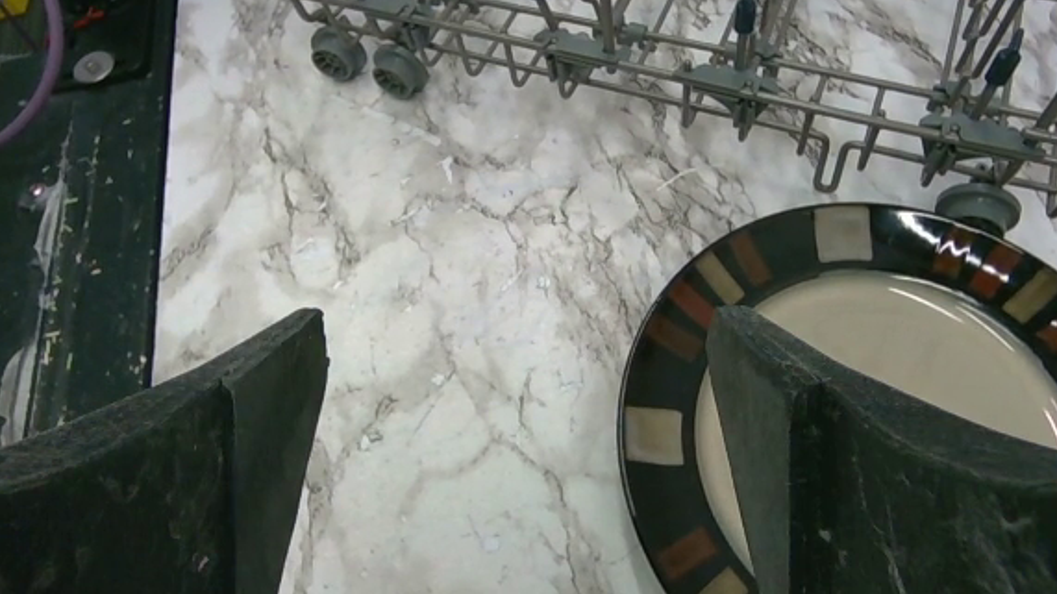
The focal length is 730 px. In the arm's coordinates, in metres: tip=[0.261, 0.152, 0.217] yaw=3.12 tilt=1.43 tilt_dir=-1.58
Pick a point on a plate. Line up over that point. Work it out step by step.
Plate: pixel (932, 306)
Spot straight below the gripper: (580, 513)
Gap right in the picture ~ 0.167 m
Gap up in the picture ~ 0.080 m
Picture right, in the arm's axes = (cos(yaw), sin(yaw)) = (cos(3.12), sin(3.12)) = (-1.000, 0.022)
Picture up, in the arm's axes = (-sin(yaw), cos(yaw)) = (-0.022, -1.000)
Move = gap right * picture right + gap up * picture up = 0.167 * (-1.000, 0.022) + 0.080 * (-0.022, -1.000) = (-0.169, -0.076) m
Goal = tip + move = (0.261, 0.152) + (-0.169, -0.076) = (0.092, 0.076) m
Length of the move = sqrt((-0.169)**2 + (-0.076)**2) = 0.185 m
Already lined up (within 0.02 m)? 0.185 >= 0.02, so no
